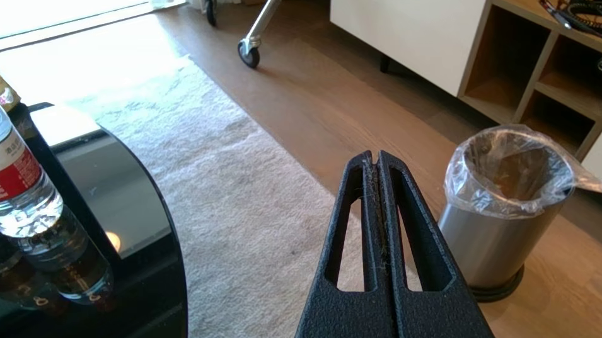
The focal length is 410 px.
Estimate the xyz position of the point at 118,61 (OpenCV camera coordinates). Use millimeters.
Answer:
(-656, -385, 1571)

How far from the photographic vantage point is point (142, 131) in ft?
4.220

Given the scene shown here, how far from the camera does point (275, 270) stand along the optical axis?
0.925m

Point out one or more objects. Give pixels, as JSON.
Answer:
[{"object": "trash bin", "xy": [496, 225]}]

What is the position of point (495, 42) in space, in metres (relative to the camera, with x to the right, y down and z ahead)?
(0.533, -0.347, 1.094)

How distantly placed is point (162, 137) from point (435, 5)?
0.871 m

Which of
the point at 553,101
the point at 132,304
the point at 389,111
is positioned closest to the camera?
the point at 132,304

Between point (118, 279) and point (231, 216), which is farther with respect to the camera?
point (231, 216)

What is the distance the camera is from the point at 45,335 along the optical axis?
38.4 centimetres

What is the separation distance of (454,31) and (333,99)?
449 mm

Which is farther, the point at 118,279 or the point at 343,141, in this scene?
the point at 343,141

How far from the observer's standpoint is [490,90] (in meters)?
1.178

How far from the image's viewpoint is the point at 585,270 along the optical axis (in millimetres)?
891

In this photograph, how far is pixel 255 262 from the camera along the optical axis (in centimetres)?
94.1

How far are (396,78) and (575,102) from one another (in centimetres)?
66.9

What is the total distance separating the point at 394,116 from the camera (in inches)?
52.36

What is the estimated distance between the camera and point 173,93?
1.423 meters

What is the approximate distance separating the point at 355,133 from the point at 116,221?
2.946 feet
